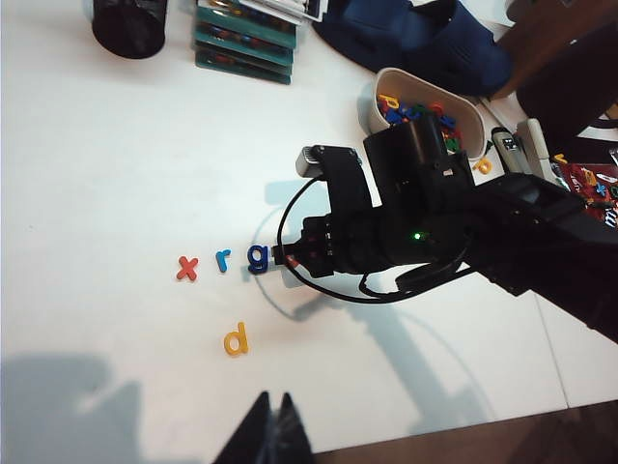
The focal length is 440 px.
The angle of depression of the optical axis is 59 deg.
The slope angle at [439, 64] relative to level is 79 deg.
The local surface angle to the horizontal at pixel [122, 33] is 62 deg.
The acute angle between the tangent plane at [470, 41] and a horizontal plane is 28 deg.
